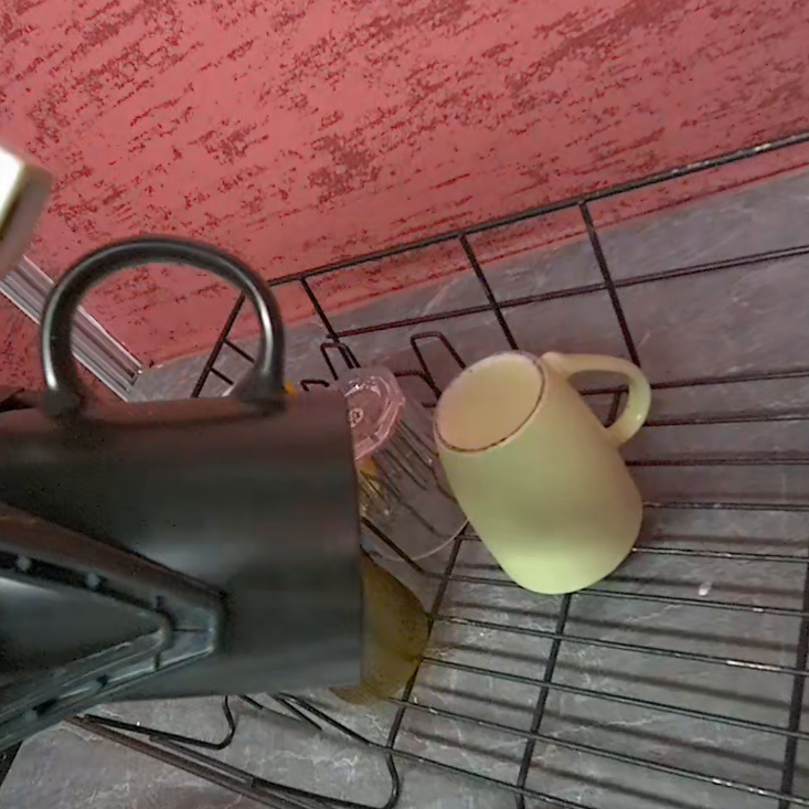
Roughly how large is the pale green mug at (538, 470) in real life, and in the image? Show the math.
True size: about 11.9 cm
Opposite edges: (533, 592), (544, 353)
Size in the image = sqrt((544 - 533)^2 + (592 - 353)^2) = 239 px
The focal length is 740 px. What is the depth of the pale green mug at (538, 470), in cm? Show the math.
Depth = focal length * true size / size in the image = 740 * 11.9 / 239 = 36.8 cm
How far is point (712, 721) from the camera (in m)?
0.348
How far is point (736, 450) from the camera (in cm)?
40.9
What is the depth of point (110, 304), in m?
0.866
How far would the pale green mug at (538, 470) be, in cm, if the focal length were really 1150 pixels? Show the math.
Depth = focal length * true size / size in the image = 1150 * 11.9 / 239 = 57.3 cm
